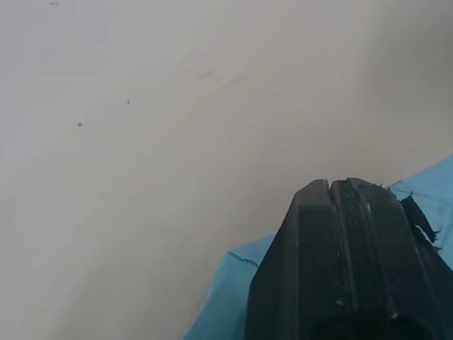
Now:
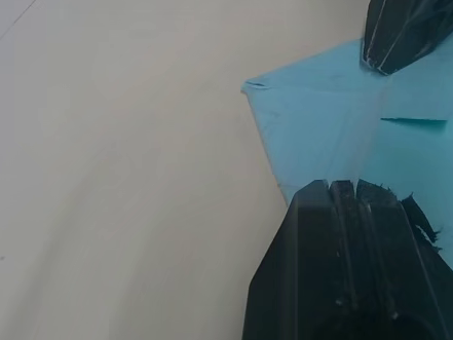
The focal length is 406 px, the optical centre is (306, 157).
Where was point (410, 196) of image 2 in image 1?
moved
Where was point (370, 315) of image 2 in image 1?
on the gripper
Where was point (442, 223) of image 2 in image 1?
moved
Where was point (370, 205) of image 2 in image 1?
on the gripper
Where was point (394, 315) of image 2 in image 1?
on the gripper
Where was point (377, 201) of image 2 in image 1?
on the gripper
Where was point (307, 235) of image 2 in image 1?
on the gripper
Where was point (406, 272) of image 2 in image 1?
on the gripper
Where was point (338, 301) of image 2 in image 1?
on the gripper
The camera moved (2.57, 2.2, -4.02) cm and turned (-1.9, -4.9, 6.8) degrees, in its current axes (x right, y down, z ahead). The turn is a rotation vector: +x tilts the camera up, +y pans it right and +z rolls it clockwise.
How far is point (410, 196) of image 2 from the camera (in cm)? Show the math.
Match in image 1: it moved, so can't triangulate
Depth by eye ≈ 9.8 cm
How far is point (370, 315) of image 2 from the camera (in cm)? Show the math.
Match in image 1: it moves with the camera, so can't triangulate
Depth by eye ≈ 5.7 cm
